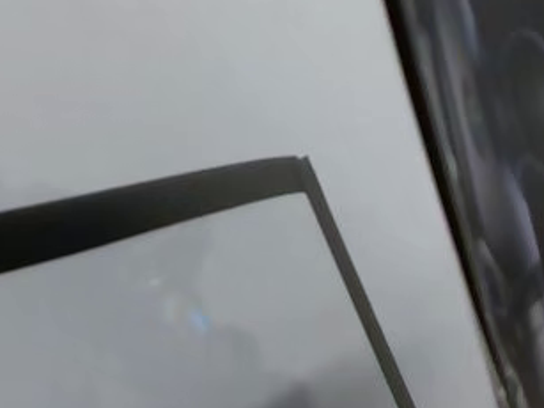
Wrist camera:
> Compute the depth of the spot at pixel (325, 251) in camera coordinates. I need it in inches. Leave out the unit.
17.5
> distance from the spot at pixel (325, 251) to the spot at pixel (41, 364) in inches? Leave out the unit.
7.2
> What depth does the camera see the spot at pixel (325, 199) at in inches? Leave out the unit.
18.0
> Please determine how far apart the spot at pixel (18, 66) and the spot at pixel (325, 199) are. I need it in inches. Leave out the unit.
7.0
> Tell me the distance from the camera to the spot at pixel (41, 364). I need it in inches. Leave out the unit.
11.1
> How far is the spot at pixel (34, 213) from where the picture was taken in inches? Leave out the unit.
11.8
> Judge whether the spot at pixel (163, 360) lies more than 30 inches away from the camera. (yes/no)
no
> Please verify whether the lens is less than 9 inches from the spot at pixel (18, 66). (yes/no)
no
